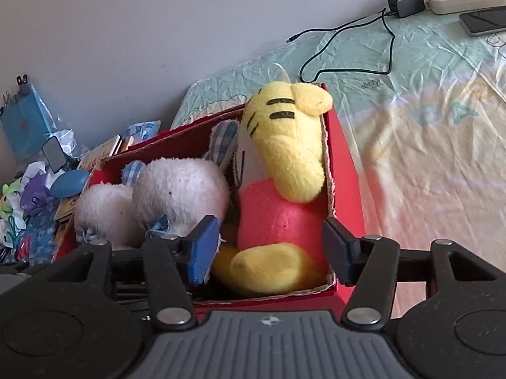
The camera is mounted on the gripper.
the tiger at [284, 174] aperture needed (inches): 2.1
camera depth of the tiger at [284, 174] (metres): 0.198
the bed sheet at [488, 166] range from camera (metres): 0.290
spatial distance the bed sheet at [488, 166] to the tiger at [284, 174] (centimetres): 24.2
